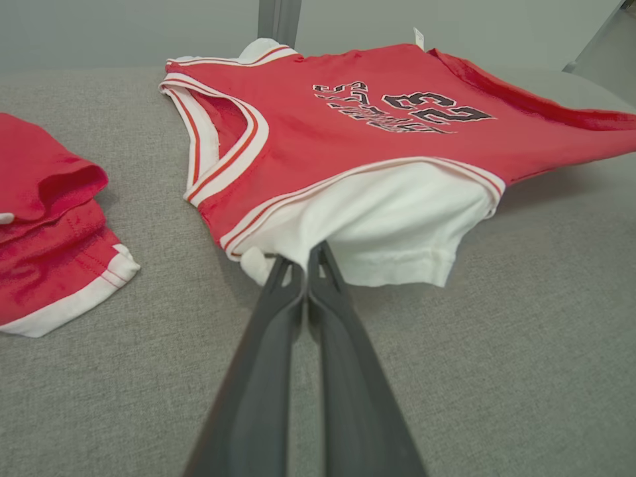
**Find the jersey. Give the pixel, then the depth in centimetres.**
(x=400, y=125), 29 centimetres

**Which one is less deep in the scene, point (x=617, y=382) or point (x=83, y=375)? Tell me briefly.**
Point (x=83, y=375) is nearer the lens.

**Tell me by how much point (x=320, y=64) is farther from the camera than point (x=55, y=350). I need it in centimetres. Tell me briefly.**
22 centimetres behind.

